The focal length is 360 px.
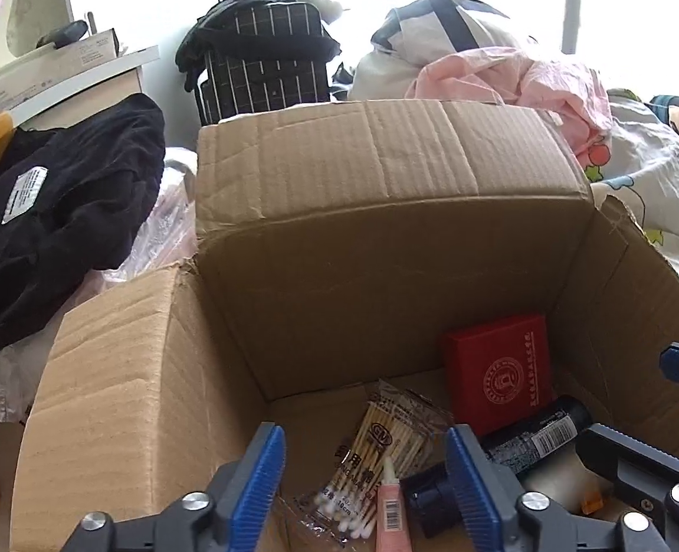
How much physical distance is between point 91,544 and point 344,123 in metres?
0.215

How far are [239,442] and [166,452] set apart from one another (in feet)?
0.289

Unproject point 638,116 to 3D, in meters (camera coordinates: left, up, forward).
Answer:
(-0.523, 0.325, 0.447)

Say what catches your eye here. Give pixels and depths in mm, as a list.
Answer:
- cardboard box [389,265]: 199 mm
- pink tube [393,530]: 181 mm
- red box [501,375]: 208 mm

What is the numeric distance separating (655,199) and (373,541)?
60.3 cm

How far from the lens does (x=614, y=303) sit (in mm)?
185

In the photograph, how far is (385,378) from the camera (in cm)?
27.0

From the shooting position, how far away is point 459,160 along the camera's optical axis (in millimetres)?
188

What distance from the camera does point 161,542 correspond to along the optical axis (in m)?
0.053

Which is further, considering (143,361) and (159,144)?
(159,144)

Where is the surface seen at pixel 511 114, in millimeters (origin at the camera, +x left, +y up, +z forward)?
(-112, 114, 209)

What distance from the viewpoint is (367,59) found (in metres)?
0.636

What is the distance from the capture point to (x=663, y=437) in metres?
0.136

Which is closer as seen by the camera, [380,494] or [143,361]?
[143,361]

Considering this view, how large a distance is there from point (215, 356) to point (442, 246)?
0.446ft

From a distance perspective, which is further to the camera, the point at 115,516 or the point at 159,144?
the point at 159,144

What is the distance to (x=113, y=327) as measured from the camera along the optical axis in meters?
0.135

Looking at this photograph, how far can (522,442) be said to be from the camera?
18.5 cm
